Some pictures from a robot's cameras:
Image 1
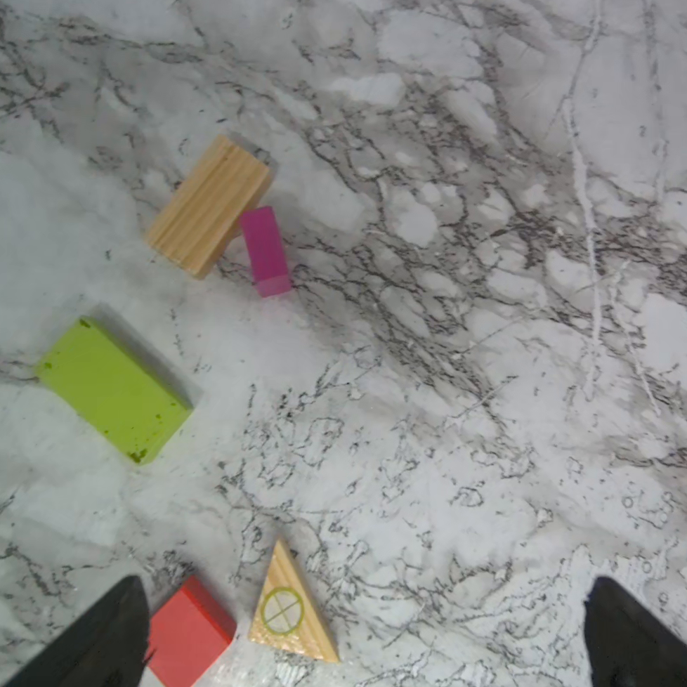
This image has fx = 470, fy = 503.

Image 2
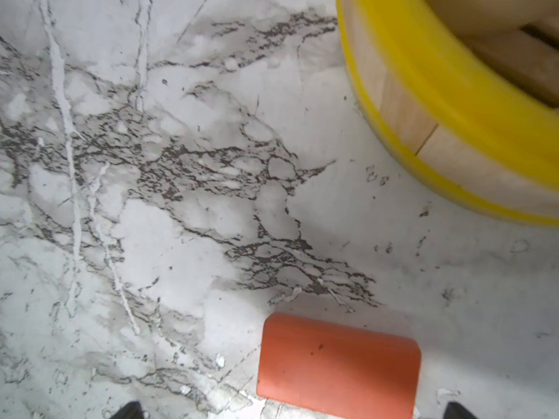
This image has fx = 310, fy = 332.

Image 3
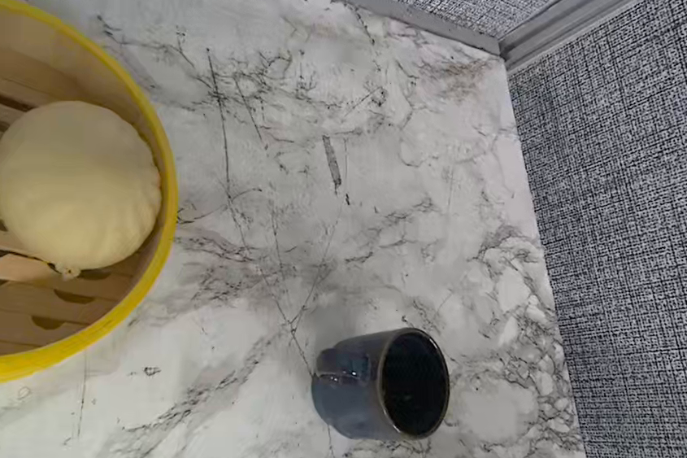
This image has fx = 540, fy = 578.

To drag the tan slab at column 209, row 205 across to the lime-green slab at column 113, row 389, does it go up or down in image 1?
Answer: down
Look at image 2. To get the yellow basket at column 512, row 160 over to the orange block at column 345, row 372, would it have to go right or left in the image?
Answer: left
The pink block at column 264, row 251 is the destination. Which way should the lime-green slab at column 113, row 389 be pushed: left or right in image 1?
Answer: right
